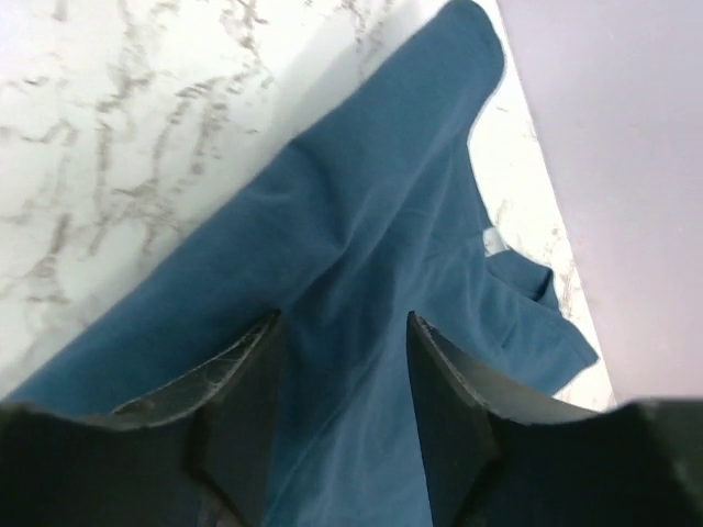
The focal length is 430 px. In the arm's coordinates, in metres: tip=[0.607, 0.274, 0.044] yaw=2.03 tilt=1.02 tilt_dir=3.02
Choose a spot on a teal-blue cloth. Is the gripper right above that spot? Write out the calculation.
Teal-blue cloth: at (355, 233)
Going straight down, the gripper lands at: (320, 319)
Offset right in the image ~ 0.010 m
Offset up in the image ~ 0.032 m
Image right, in the arm's axes = (cos(yaw), sin(yaw)) = (cos(2.03), sin(2.03)) = (-0.443, 0.896)
Image up, in the arm's axes = (-sin(yaw), cos(yaw)) = (-0.896, -0.443)
Move = offset right * image right + offset up * image up = 0.010 * (-0.443, 0.896) + 0.032 * (-0.896, -0.443) = (-0.033, -0.005) m
Target = tip + move = (0.607, 0.274) + (-0.033, -0.005) = (0.574, 0.269) m
Distance to move = sqrt((-0.033)**2 + (-0.005)**2) = 0.033 m
Lined up (within 0.02 m)? 0.033 >= 0.02, so no
